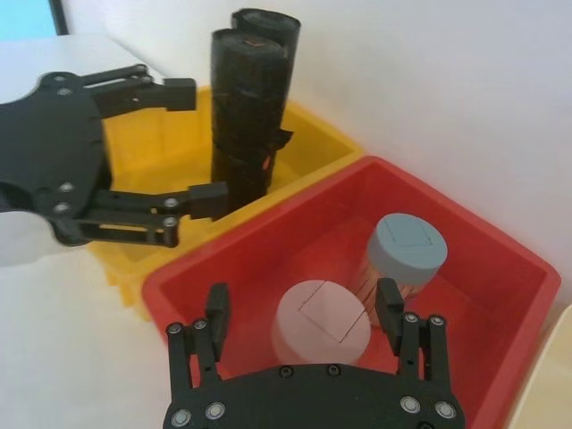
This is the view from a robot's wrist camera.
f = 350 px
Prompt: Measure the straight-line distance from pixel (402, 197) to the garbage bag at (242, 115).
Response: Roughly 16.2 centimeters.

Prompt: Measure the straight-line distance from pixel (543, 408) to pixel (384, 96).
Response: Roughly 26.9 centimeters.

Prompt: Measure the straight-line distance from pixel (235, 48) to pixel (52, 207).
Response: Roughly 13.8 centimeters.

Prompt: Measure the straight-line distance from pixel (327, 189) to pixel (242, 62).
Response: Roughly 11.6 centimeters.

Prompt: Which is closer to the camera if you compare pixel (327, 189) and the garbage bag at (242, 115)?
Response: The garbage bag at (242, 115).

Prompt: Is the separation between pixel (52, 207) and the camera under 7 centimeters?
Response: Nope.

